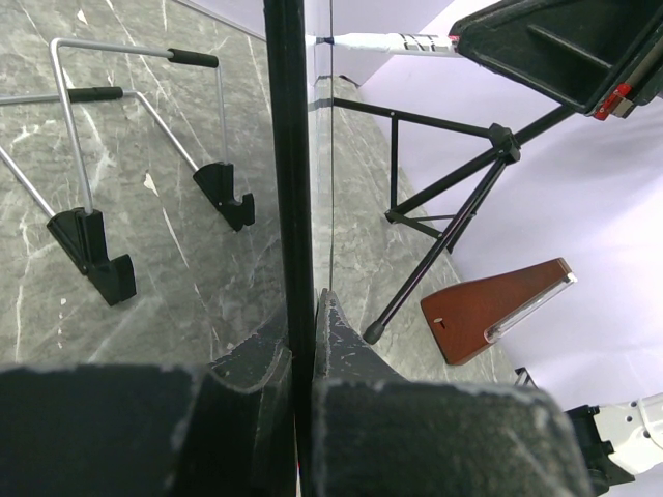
### Tell me the distance from the viewpoint to pixel [588, 344]. [centimetres] Format: JSON
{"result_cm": 74.6}

### Compute the norm of the vector from pixel [521, 371] to pixel [588, 344]. [centimetres] Format: JSON
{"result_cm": 13.1}

### Compute the norm of the vector from pixel [492, 67] to pixel [609, 465]. [centimetres] Format: JSON
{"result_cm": 47.7}

### Is pixel [521, 371] farther from the camera than pixel [609, 465], or is it the other way around? Format: JSON
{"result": "pixel [521, 371]"}

